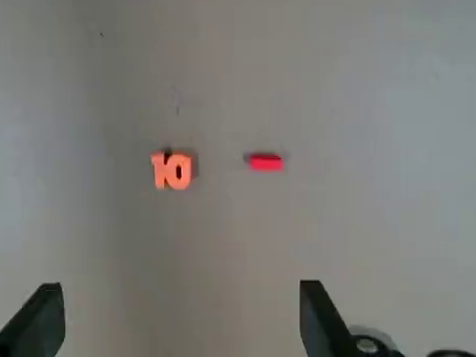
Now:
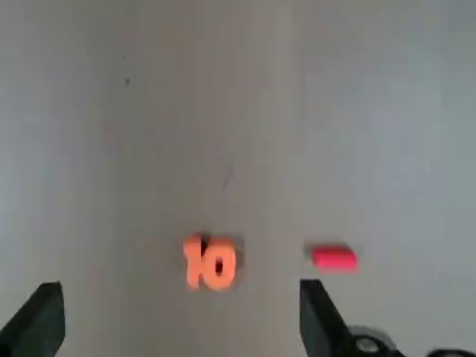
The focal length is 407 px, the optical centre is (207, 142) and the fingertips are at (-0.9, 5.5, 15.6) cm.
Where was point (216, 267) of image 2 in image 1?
[176, 172]
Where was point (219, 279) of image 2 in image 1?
[179, 181]
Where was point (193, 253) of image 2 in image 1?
[158, 162]
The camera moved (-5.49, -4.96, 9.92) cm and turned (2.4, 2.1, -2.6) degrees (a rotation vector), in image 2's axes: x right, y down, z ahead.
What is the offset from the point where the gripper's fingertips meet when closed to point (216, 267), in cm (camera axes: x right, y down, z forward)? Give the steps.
In image 1: (176, 172)
Lens distortion: small
Corrected for the turn = (176, 172) rotated by (-2.4, -2.1, 2.6) degrees = (159, 188)
Parallax in y = 188 - 267 = -79 px
Pixels from centre = 188 - 142 = 46 px
Depth = (focal length * move down - pixels from centre * move ahead) / parallax = (407 * (-4.96) - 46 * 9.92) / (-79) = (-2018.72 - 456.32) / (-79) = -2475.04 / (-79) = 31.3 cm
Right of the camera = (x - centre x) * depth / focal length = (216 - 207) * 31.3 / 407 = 0.7 cm
Down from the camera = (y - centre y) * depth / focal length = (267 - 142) * 31.3 / 407 = 9.6 cm
Offset = (right, down, depth) - fingertips = (0.7, 9.6, 31.3) - (-0.9, 5.5, 15.6) = (1.6, 4.1, 15.7) cm
Is that point where the fingertips would close? no
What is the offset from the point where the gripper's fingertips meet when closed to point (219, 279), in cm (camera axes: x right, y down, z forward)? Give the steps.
In image 1: (179, 181)
Lens distortion: small
Corrected for the turn = (179, 181) rotated by (-2.4, -2.1, 2.6) degrees = (162, 197)
Parallax in y = 197 - 279 = -82 px
Pixels from centre = 197 - 142 = 55 px
Depth = (focal length * move down - pixels from centre * move ahead) / parallax = (407 * (-4.96) - 55 * 9.92) / (-82) = (-2018.72 - 545.6) / (-82) = -2564.32 / (-82) = 31.3 cm
Right of the camera = (x - centre x) * depth / focal length = (219 - 207) * 31.3 / 407 = 0.9 cm
Down from the camera = (y - centre y) * depth / focal length = (279 - 142) * 31.3 / 407 = 10.5 cm
Offset = (right, down, depth) - fingertips = (0.9, 10.5, 31.3) - (-0.9, 5.5, 15.6) = (1.8, 5.0, 15.7) cm
Is that point where the fingertips would close? no
